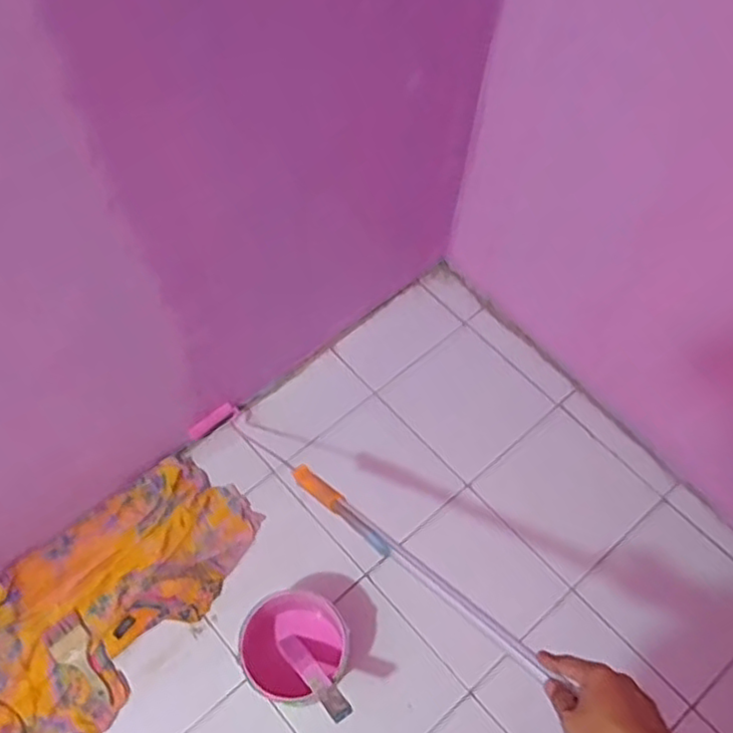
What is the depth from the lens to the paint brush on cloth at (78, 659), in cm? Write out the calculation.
Edges: (74, 613), (103, 699)
Real size parallel to the image plane ≈ 17.0 cm
Apparent size = √((103 - 74)² + (699 - 613)²) = 91 px
Focal length ≈ 690 px
Depth = focal length · real size / apparent size = 690 · 17.0 / 91 = 128.9 cm
